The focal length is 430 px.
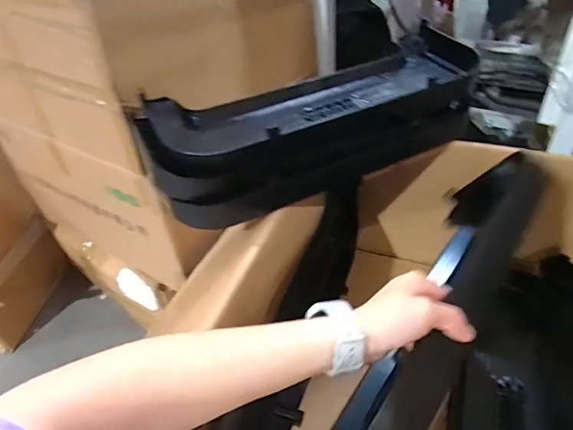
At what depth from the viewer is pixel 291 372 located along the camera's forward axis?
1.070ft

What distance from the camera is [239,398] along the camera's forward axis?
311 millimetres

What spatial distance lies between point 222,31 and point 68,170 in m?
0.390

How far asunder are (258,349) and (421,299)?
5.40 inches

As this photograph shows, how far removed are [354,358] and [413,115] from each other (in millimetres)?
382

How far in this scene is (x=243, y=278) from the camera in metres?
0.485

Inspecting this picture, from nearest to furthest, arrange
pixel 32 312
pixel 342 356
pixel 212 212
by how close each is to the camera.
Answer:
pixel 342 356 < pixel 212 212 < pixel 32 312

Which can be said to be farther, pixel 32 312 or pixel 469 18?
pixel 469 18

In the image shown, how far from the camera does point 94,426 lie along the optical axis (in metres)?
0.257

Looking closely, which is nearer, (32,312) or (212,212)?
(212,212)

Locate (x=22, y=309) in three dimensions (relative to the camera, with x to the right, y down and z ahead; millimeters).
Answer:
(-697, 248, 1136)

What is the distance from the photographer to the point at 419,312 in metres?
0.343

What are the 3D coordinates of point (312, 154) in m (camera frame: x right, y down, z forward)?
(0.033, -0.077, 0.548)

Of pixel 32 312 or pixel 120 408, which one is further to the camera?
pixel 32 312

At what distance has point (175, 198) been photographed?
1.743ft

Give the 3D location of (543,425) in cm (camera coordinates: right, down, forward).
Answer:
(37.3, 30.6, 62.4)

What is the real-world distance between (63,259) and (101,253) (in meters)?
0.319

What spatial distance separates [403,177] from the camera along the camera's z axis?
2.501ft

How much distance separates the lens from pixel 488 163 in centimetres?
62.2

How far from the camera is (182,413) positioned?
0.293 m

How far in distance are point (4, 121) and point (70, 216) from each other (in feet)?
0.790

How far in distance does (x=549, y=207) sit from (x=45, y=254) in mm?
1179

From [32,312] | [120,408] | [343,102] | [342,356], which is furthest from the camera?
[32,312]
